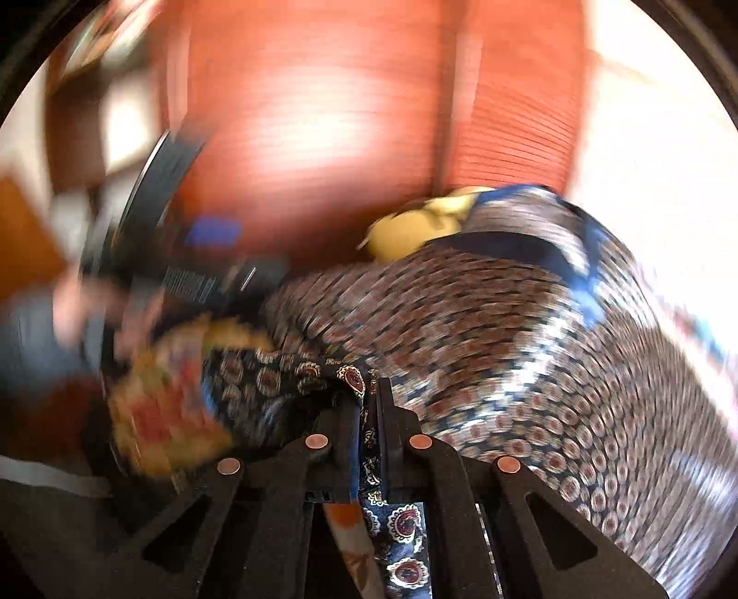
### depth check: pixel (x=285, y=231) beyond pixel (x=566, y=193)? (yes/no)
No.

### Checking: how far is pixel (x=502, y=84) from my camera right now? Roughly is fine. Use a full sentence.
Pixel (x=502, y=84) appears at a camera distance of 586mm.

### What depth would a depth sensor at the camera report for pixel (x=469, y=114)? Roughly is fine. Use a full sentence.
Looking through the camera, pixel (x=469, y=114) is about 641mm away.

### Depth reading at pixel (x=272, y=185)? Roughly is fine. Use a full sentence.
Pixel (x=272, y=185) is at a depth of 644mm.

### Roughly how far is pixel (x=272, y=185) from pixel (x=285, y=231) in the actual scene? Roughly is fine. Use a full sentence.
Pixel (x=272, y=185) and pixel (x=285, y=231) sit about 140mm from each other.

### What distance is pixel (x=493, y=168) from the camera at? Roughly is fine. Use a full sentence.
Relative to the camera, pixel (x=493, y=168) sits at a depth of 792mm.

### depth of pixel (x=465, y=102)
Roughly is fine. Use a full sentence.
From where the picture was taken, pixel (x=465, y=102) is about 613mm away.

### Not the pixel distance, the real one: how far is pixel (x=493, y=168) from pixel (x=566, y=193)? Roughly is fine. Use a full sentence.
The estimated distance from pixel (x=566, y=193) to pixel (x=493, y=168) is 515mm.

